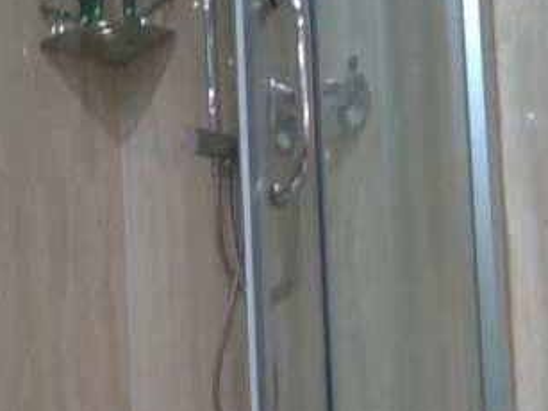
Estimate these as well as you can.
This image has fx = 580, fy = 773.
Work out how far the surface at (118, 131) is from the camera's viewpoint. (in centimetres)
140.4

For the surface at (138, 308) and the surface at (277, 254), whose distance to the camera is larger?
surface at (138, 308)

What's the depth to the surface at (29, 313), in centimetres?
116.9

